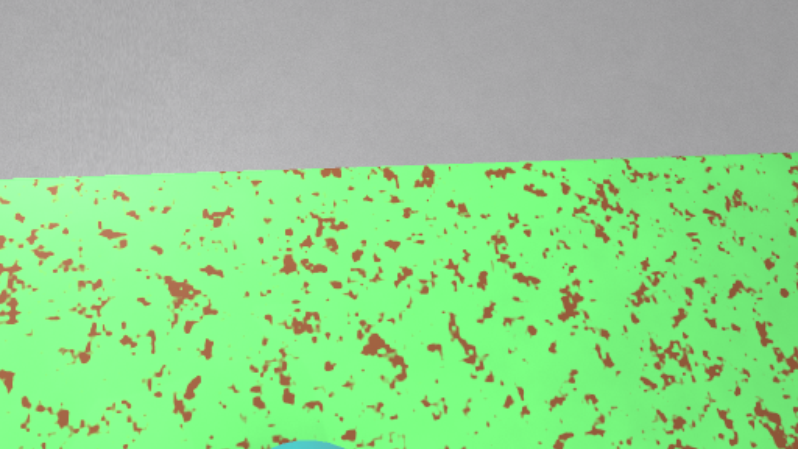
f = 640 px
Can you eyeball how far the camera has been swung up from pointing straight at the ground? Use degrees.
26 deg.

